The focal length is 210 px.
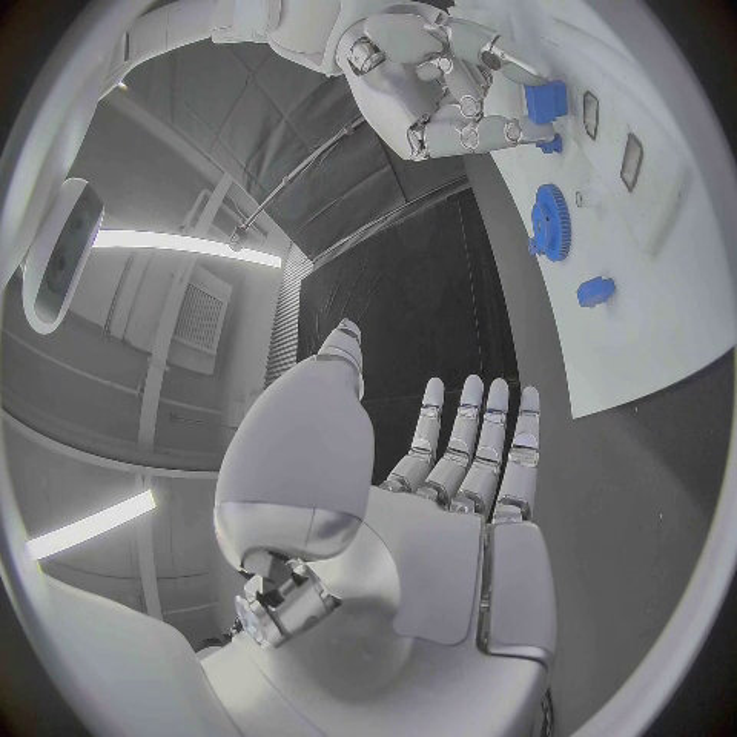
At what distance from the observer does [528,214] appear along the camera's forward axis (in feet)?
0.58

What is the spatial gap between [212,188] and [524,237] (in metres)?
3.20

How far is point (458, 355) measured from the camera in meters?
0.80

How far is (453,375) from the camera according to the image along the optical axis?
2.634 ft

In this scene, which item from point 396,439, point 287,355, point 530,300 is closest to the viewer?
point 530,300

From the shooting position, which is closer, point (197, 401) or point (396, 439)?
point (396, 439)

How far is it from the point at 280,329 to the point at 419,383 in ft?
5.23

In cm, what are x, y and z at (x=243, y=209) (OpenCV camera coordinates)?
(-166.7, -165.0, 206.2)

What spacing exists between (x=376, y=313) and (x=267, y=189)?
98.7 cm

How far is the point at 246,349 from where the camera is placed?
2.04 meters

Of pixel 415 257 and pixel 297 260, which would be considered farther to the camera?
pixel 297 260

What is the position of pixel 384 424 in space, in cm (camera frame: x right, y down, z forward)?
(5.3, 20.8, 97.9)

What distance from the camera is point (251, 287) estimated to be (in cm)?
205.2

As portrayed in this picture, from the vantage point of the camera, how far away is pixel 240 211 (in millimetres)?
2054

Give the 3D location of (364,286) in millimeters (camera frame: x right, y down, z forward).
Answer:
(-53, -402, 1206)

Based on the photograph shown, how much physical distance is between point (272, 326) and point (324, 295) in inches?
38.84

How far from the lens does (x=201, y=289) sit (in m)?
1.81

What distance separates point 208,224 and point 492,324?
2.86m

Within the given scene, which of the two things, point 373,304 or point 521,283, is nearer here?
point 521,283

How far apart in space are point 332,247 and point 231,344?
1.44m

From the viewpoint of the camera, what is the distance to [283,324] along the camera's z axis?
1.92 metres

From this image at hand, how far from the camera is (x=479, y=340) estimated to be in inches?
29.45

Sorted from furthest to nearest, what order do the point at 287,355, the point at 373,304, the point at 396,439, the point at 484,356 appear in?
the point at 287,355
the point at 373,304
the point at 396,439
the point at 484,356
